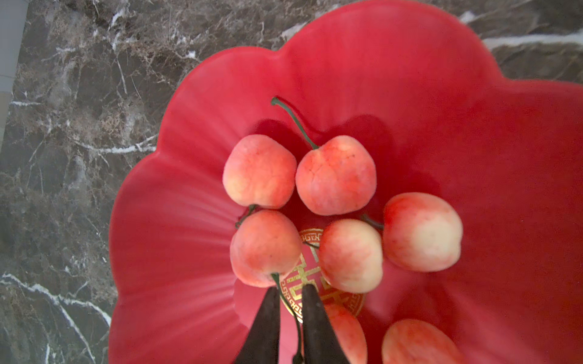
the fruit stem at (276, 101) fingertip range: 93 millimetres
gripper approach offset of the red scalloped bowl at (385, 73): 38 millimetres
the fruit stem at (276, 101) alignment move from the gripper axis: Left: 9 millimetres and up: 74 millimetres
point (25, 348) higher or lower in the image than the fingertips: Lower
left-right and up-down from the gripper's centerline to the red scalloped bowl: Right: 41 millimetres and up: 87 millimetres
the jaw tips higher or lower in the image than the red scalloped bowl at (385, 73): Lower
